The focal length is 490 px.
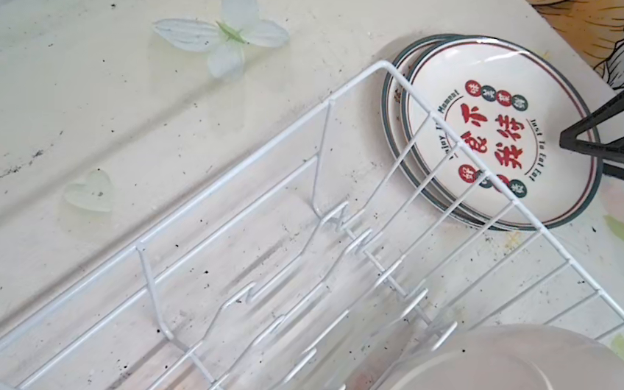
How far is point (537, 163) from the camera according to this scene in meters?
0.47

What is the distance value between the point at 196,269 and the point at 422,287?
18.2 centimetres

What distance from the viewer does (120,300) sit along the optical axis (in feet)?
1.14

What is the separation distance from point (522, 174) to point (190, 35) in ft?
1.07

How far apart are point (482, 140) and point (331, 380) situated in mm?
255

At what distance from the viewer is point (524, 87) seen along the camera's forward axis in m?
0.50

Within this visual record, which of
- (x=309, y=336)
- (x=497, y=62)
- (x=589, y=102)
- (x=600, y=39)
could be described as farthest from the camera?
(x=600, y=39)

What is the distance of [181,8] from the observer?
0.47m

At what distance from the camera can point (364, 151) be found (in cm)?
44.9

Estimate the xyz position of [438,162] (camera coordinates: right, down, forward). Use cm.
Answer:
(11.6, -2.7, 45.0)

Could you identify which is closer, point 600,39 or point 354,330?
point 354,330

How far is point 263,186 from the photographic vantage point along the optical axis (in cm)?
41.1

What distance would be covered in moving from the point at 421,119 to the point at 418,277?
0.466ft

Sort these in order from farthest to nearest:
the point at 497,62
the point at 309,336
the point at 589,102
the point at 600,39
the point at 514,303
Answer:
the point at 600,39 → the point at 589,102 → the point at 497,62 → the point at 514,303 → the point at 309,336

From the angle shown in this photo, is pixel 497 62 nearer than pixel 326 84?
No

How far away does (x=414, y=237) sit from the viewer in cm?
42.5

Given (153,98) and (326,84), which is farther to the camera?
(326,84)

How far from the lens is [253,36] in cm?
47.4

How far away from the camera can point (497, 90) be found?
0.50 meters

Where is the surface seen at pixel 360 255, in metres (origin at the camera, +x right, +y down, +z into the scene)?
(0.040, 0.047, 0.405)

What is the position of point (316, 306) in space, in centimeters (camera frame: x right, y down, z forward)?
(0.4, 8.1, 37.9)

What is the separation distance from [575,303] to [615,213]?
11.6cm

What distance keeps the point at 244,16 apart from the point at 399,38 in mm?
157
